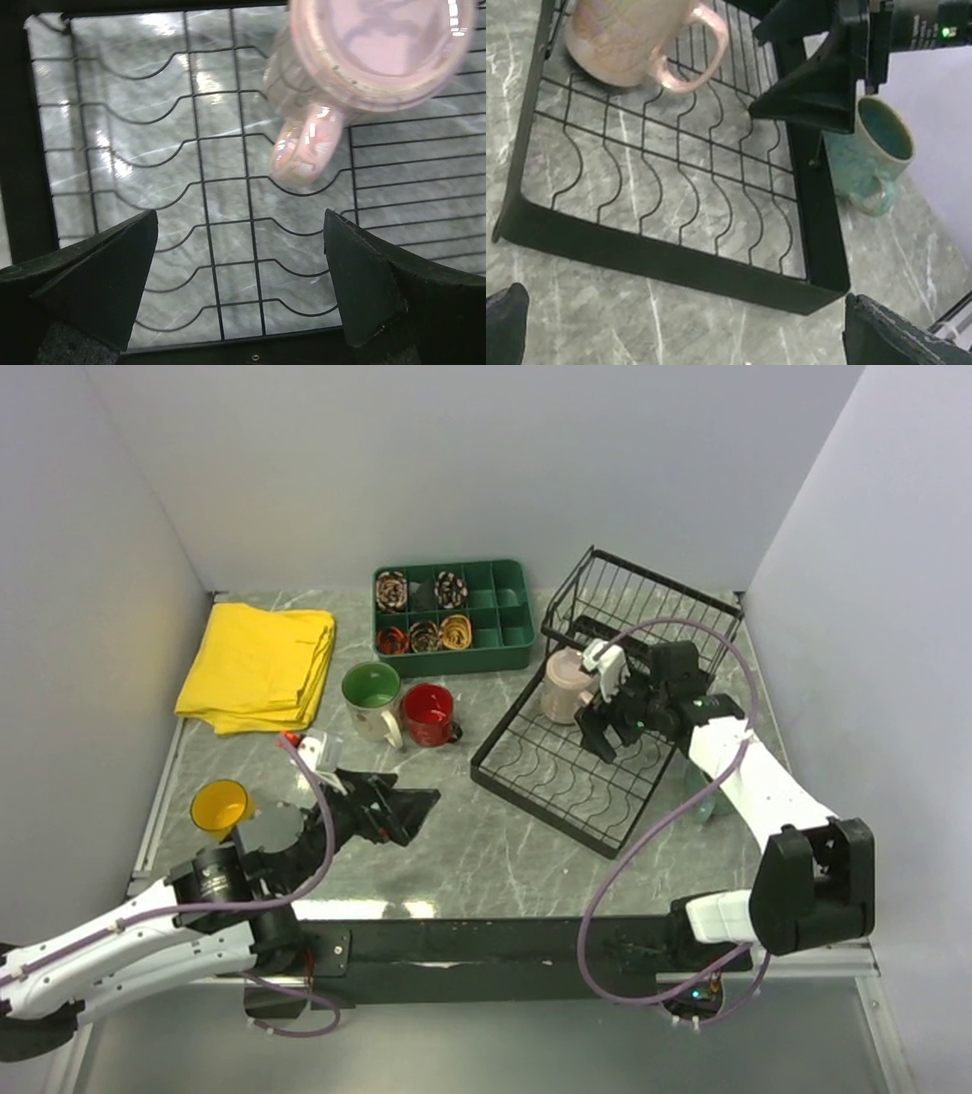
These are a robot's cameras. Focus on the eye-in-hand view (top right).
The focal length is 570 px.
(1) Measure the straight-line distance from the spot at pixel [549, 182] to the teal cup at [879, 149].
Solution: It's about 33.4 centimetres.
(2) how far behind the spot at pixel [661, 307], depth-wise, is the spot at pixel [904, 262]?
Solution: It's 23.3 centimetres farther away.
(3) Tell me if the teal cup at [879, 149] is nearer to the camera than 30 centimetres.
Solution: no
